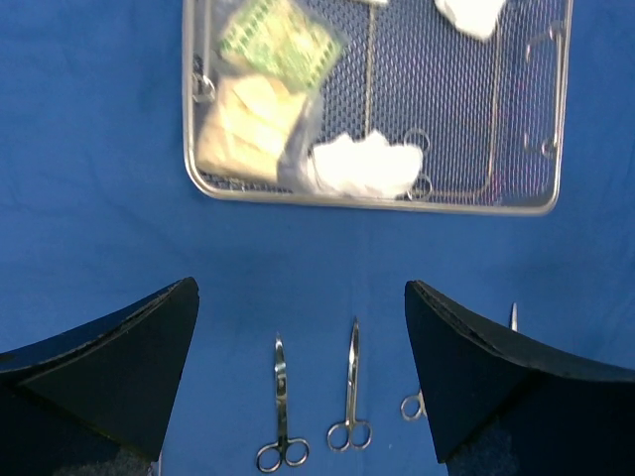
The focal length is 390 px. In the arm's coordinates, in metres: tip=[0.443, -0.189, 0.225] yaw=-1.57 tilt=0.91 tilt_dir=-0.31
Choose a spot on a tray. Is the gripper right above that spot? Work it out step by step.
Tray: at (481, 104)
Where the gripper would land: (227, 254)
Gap right in the picture: about 0.263 m
Gap up in the picture: about 0.157 m
Picture right, in the arm's axes = (cos(yaw), sin(yaw)) = (cos(-1.57), sin(-1.57)) = (0.001, -1.000)
Picture up, in the arm's axes = (-sin(yaw), cos(yaw)) = (1.000, 0.001)
Move = gap right * picture right + gap up * picture up = 0.263 * (0.001, -1.000) + 0.157 * (1.000, 0.001) = (0.157, -0.263) m
New position = tip + move = (0.443, -0.189) + (0.157, -0.263) = (0.600, -0.452) m
Length of the move = sqrt(0.157^2 + (-0.263)^2) = 0.306 m
Lined up (within 0.02 m)? 0.306 >= 0.02, so no
